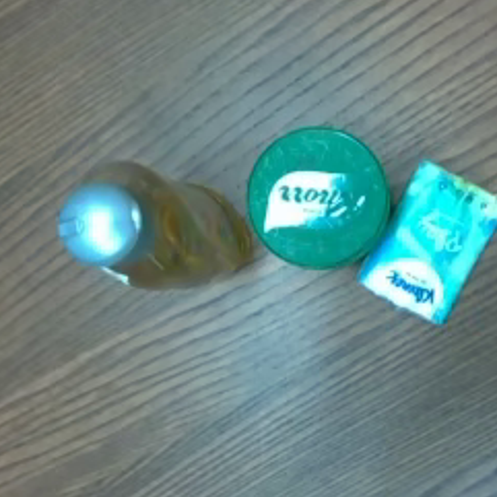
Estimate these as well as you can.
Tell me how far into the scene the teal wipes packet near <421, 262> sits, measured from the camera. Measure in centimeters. 35.1cm
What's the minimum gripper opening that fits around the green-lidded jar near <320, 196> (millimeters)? 63mm
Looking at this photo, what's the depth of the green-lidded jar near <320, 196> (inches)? 11.8in
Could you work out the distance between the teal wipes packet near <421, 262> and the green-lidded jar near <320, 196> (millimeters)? 85mm
